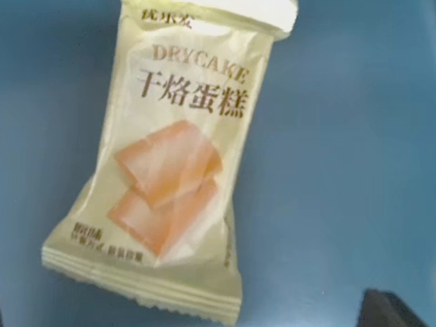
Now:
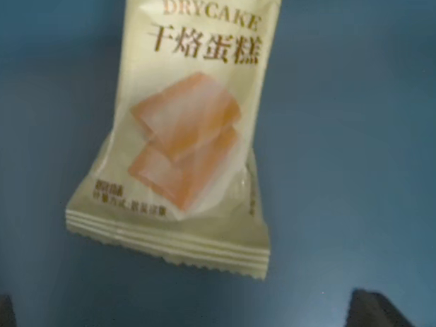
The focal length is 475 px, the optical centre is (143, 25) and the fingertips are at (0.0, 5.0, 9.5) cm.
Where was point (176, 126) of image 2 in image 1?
[158, 173]
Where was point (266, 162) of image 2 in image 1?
[243, 210]
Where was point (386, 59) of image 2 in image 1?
[362, 110]
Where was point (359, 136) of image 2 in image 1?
[330, 183]
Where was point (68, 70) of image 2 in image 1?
[54, 96]
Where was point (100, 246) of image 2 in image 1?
[74, 282]
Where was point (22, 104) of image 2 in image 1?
[2, 125]
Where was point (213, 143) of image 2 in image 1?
[193, 192]
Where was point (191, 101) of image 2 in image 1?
[175, 149]
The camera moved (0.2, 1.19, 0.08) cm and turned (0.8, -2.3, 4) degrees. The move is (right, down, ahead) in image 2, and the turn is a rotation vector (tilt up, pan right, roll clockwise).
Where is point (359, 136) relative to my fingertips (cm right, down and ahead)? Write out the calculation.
In image 1: (330, 183)
Lens distortion: small, but non-square pixels can throw off triangulation
Depth by eye ≈ 16.1 cm
Right of the camera ≈ 7.3 cm
Down from the camera ≈ 3.5 cm
Offset = (right, down, depth) - fingertips = (7.3, 3.5, 16.1) - (0.0, 5.0, 9.5) = (7.3, -1.5, 6.6) cm
Between the fingers? no
